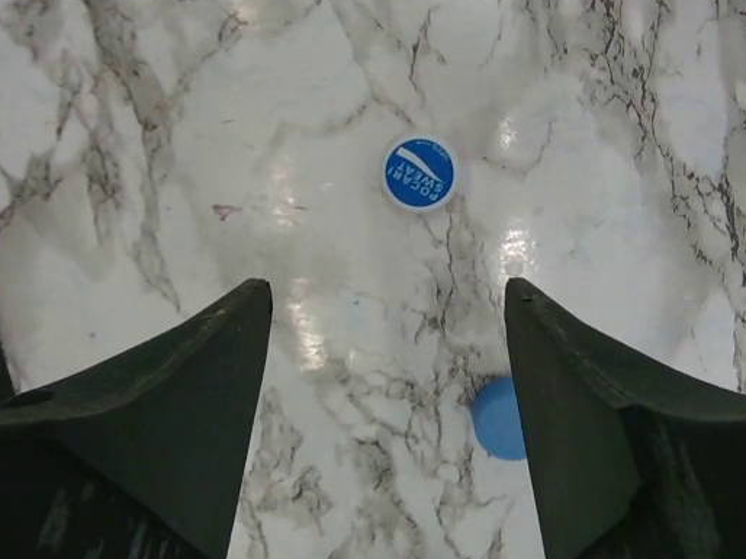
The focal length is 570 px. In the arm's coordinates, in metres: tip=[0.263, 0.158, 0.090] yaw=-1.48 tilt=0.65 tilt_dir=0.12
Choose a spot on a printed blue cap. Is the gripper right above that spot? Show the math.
Printed blue cap: at (420, 174)
Spot straight below the gripper: (396, 225)
Offset right in the picture ≈ 0.009 m
Offset up in the picture ≈ 0.022 m
Picture right, in the arm's axes = (cos(yaw), sin(yaw)) = (cos(-1.48), sin(-1.48)) = (0.091, -0.996)
Picture up, in the arm's axes = (-sin(yaw), cos(yaw)) = (0.996, 0.091)
Move = offset right × picture right + offset up × picture up = 0.009 × (0.091, -0.996) + 0.022 × (0.996, 0.091) = (0.023, -0.007) m
Target = tip + move = (0.263, 0.158) + (0.023, -0.007) = (0.286, 0.151) m
Length of the move = √(0.023² + (-0.007)²) = 0.024 m
Lined up (within 0.02 m)? 0.024 ≥ 0.02, so no
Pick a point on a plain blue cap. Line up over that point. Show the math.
Plain blue cap: at (495, 418)
Spot straight below the gripper: (396, 225)
Offset right in the picture ≈ 0.040 m
Offset up in the picture ≈ -0.079 m
Picture right, in the arm's axes = (cos(yaw), sin(yaw)) = (cos(-1.48), sin(-1.48)) = (0.091, -0.996)
Picture up, in the arm's axes = (-sin(yaw), cos(yaw)) = (0.996, 0.091)
Move = offset right × picture right + offset up × picture up = 0.040 × (0.091, -0.996) + (-0.079) × (0.996, 0.091) = (-0.075, -0.047) m
Target = tip + move = (0.263, 0.158) + (-0.075, -0.047) = (0.188, 0.111) m
Length of the move = √((-0.075)² + (-0.047)²) = 0.089 m
Lined up before the move (within 0.02 m)? 0.089 ≥ 0.02, so no
